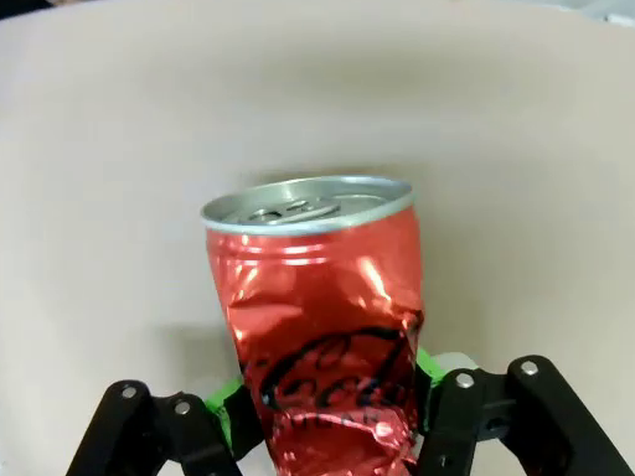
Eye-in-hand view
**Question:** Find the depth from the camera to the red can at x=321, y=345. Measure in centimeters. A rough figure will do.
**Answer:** In this image, the depth of the red can at x=321, y=345 is roughly 11 cm.

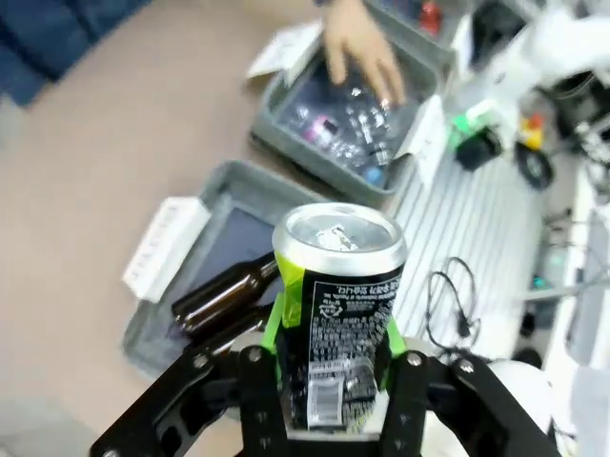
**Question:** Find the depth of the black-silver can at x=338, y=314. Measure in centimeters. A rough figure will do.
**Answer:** In this image, the depth of the black-silver can at x=338, y=314 is roughly 11 cm.

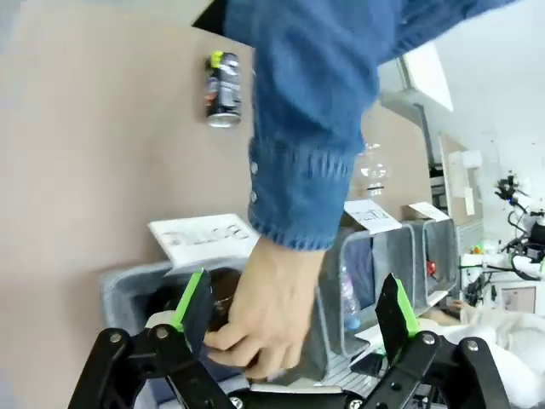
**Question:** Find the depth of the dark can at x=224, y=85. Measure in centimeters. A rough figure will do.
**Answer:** In this image, the depth of the dark can at x=224, y=85 is roughly 41 cm.

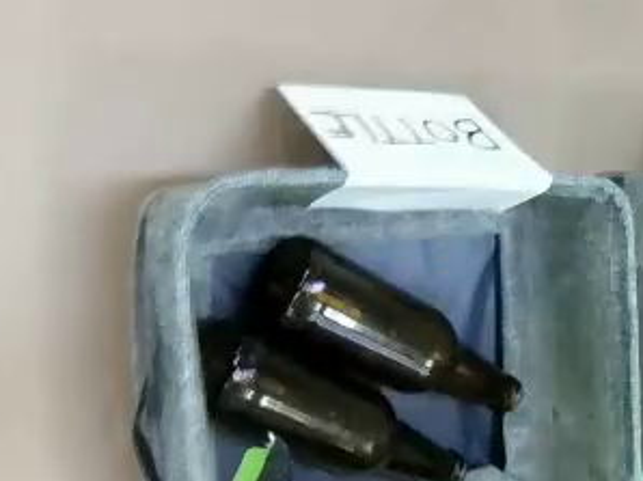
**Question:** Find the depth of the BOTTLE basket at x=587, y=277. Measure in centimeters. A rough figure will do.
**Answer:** In this image, the depth of the BOTTLE basket at x=587, y=277 is roughly 46 cm.

